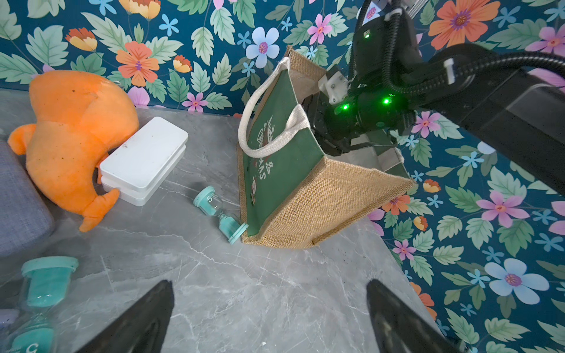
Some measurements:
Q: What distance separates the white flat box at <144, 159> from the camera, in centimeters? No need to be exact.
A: The white flat box at <144, 159> has a depth from the camera of 31 centimeters.
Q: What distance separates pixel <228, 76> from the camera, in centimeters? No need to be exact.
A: Pixel <228, 76> has a depth from the camera of 48 centimeters.
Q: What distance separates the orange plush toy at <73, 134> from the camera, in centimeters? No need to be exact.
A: The orange plush toy at <73, 134> has a depth from the camera of 26 centimeters.
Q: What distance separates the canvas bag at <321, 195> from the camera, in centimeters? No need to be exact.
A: The canvas bag at <321, 195> has a depth from the camera of 28 centimeters.
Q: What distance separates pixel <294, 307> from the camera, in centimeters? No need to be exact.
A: Pixel <294, 307> has a depth from the camera of 35 centimeters.
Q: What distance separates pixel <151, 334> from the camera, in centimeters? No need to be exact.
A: Pixel <151, 334> has a depth from the camera of 8 centimeters.
